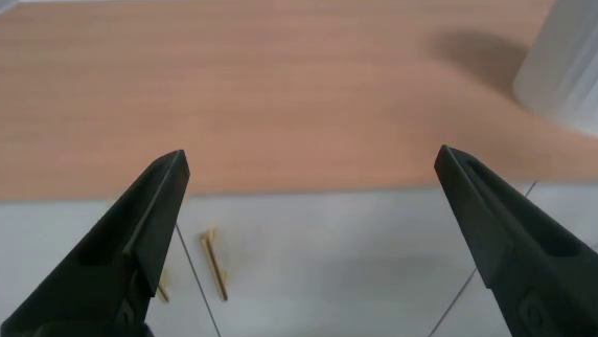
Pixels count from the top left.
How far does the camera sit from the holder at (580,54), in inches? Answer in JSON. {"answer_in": 14.0}
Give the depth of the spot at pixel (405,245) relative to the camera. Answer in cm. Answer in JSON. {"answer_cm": 43.3}
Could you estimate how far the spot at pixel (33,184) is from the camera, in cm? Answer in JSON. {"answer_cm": 32.0}
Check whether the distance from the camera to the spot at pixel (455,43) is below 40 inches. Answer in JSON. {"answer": true}
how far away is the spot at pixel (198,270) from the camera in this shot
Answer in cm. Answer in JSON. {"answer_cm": 44.4}
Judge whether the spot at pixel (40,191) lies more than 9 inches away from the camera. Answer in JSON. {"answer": true}
